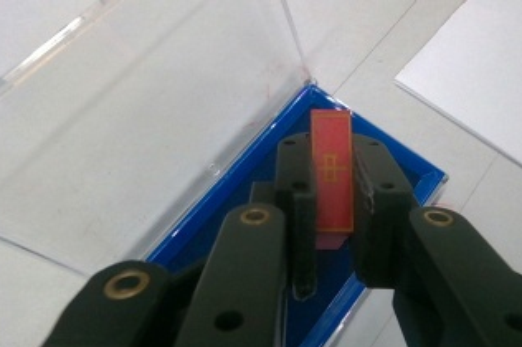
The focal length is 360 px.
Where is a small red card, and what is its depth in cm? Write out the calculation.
Position in the image: (332, 159)
Edge pixels: (330, 110), (334, 231)
Apparent size = sqrt((334 - 330)^2 + (231 - 110)^2) = 121 px
Physical size: about 3.6 cm
Distance from the camera = focal length * physical size / apparent size = 360 * 3.6 / 121 = 10.7 cm
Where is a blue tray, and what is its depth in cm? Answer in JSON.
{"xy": [316, 316], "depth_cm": 15.0}
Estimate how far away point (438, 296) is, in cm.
6.5
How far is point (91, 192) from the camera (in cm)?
18.1
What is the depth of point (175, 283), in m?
0.069
